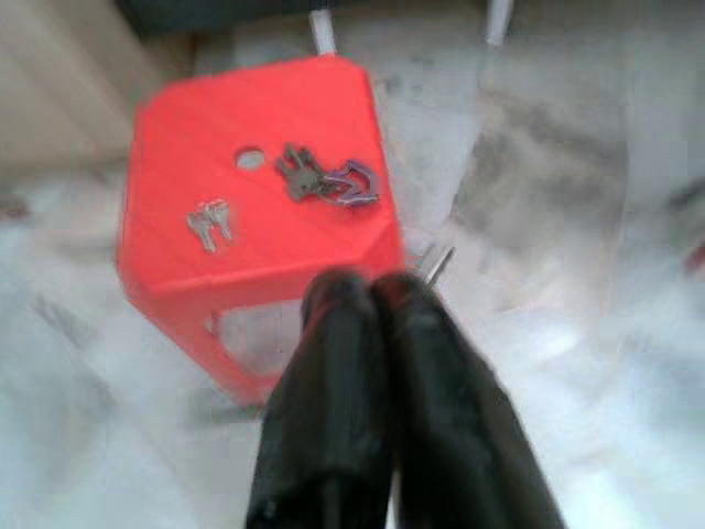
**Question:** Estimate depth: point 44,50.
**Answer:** 756 millimetres

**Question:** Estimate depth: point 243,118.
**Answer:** 498 millimetres

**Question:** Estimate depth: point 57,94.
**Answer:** 828 millimetres

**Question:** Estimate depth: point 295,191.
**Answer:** 432 millimetres

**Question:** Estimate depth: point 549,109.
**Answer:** 1000 millimetres

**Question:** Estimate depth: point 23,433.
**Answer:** 845 millimetres

